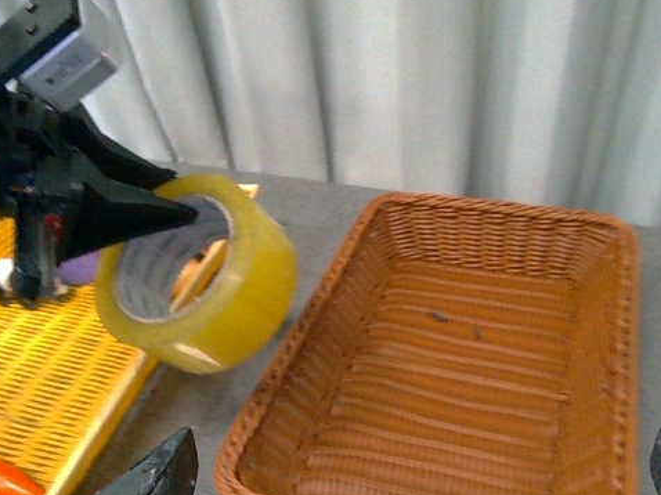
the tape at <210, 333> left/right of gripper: left
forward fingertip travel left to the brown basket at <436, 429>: 23.7 cm
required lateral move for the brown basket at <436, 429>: right
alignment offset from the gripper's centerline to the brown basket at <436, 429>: 4.2 cm to the right and 20.5 cm down
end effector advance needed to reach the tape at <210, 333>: 17.3 cm
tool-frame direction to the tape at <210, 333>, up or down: down
